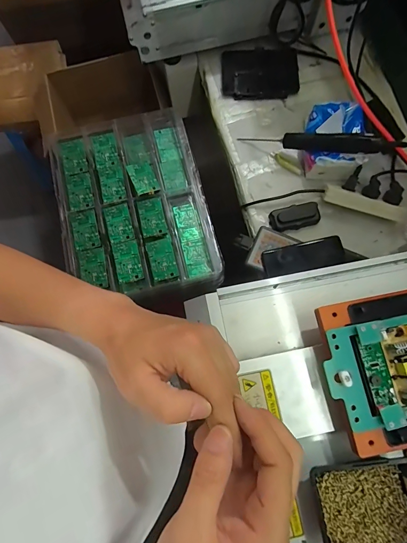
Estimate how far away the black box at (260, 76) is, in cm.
77.5
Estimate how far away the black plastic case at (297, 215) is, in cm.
69.1
